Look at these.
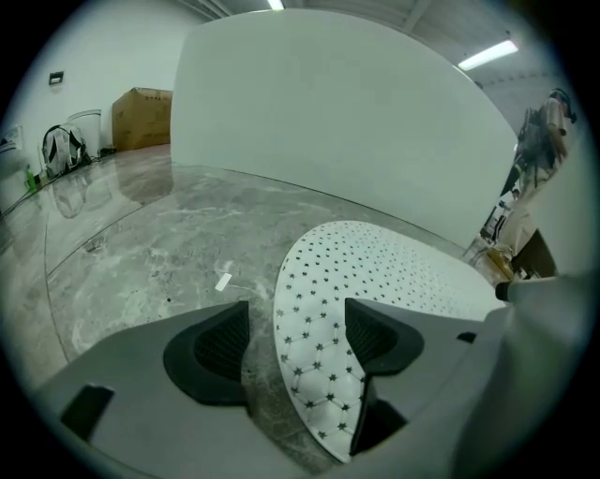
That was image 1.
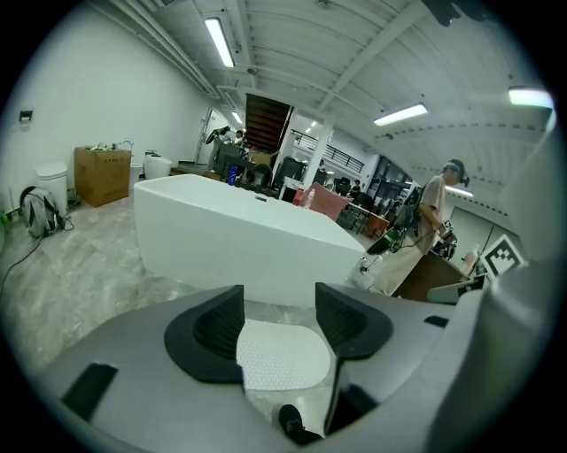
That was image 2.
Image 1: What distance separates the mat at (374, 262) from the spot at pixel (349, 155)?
30.7cm
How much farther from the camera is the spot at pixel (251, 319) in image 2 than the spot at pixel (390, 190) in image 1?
31.3cm
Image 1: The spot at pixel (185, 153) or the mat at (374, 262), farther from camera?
The spot at pixel (185, 153)
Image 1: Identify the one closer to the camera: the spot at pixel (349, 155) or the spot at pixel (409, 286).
The spot at pixel (409, 286)
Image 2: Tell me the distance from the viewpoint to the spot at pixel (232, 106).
343.1cm
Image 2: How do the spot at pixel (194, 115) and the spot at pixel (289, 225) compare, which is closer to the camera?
The spot at pixel (289, 225)
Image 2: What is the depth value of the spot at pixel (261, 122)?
357.3cm
